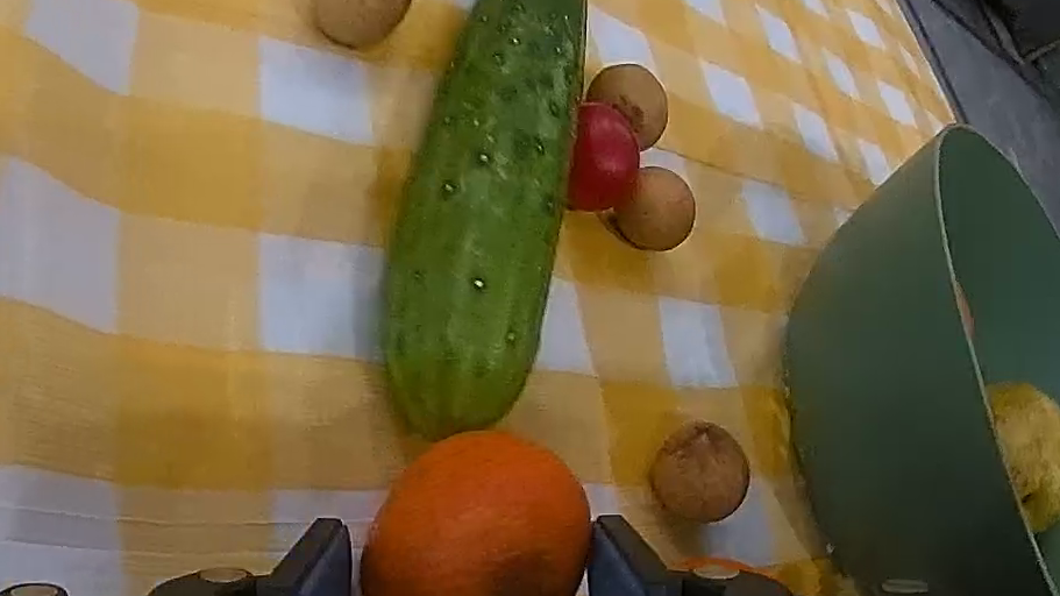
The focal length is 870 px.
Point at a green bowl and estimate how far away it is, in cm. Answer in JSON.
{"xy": [882, 366], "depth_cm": 22.3}
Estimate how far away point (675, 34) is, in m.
0.32
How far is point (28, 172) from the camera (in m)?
0.15
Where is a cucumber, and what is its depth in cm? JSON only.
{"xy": [482, 197], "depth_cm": 18.2}
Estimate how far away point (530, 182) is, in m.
0.19
